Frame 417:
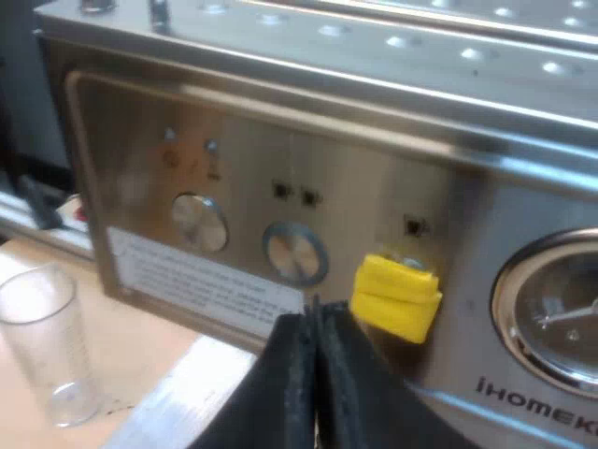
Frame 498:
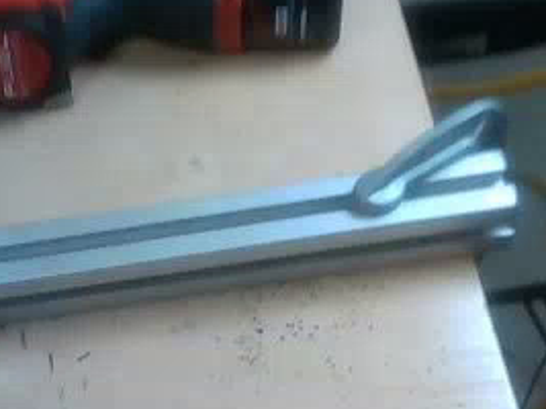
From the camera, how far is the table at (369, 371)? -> 52.2 centimetres
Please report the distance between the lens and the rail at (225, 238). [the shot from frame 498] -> 52.7 centimetres
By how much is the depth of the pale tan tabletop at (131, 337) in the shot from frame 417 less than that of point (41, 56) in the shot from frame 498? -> 9.3 centimetres
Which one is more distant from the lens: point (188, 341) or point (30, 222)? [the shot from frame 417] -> point (30, 222)
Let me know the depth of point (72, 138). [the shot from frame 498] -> 60.4 centimetres
